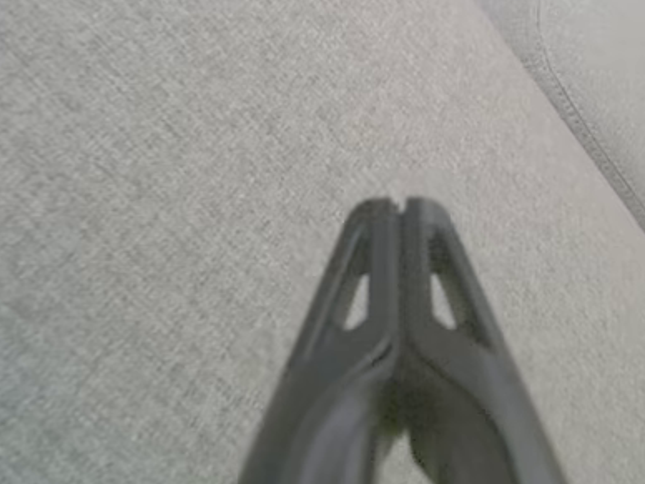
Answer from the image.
> How far from the camera would you say the spot at (122,439) is? Use inches.
6.0 in
> How long would a straight line from the spot at (98,471) to the spot at (378,378) be? Use inches.
3.4 in
> Check whether the spot at (612,316) lies at a greater depth than the spot at (173,290).
yes
> How much larger is the depth of the spot at (98,471) than that of the spot at (378,378)? Use inches.
2.8 in
> Are the camera and the spot at (196,345) separated by more than 3.1 in?
yes
> Give an estimate of the distance between the spot at (196,345) and the spot at (173,290). Use inches.
0.5 in
> What's the camera's distance to the spot at (32,230)? Use inches.
6.1 in
> How much is the distance from the spot at (122,439) to the spot at (32,230)? Use inches.
1.6 in
